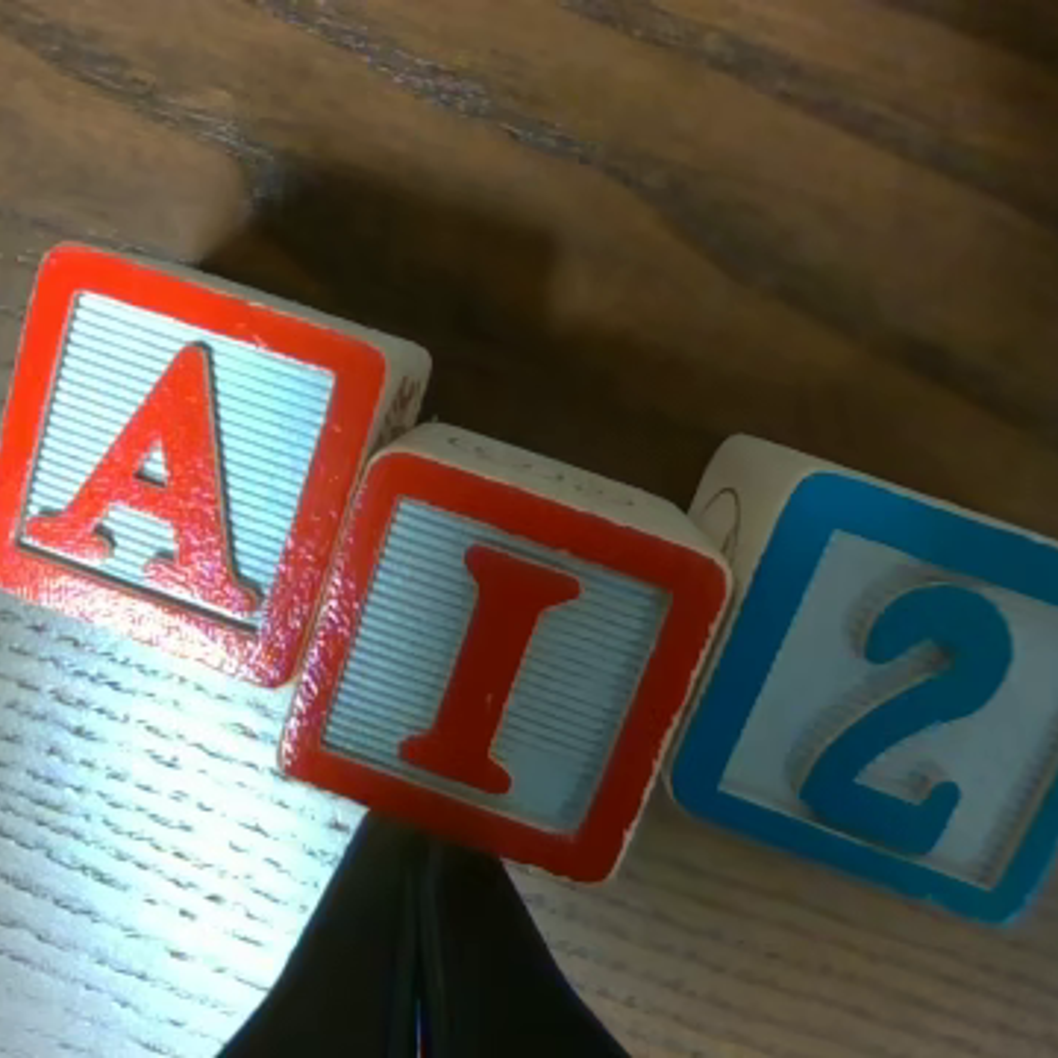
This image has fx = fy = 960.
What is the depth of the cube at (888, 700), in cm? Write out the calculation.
Real span ≈ 2.9 cm
Edge pixels: (832, 861), (957, 509)
Apparent span = √((957 − 832)² + (861 − 509)²) = 374 px
Distance = focal length × real span ÷ apparent span = 960 × 2.9 ÷ 374 = 7.4 cm
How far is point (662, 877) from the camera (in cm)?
10.9
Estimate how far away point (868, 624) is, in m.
0.071
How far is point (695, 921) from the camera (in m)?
0.110
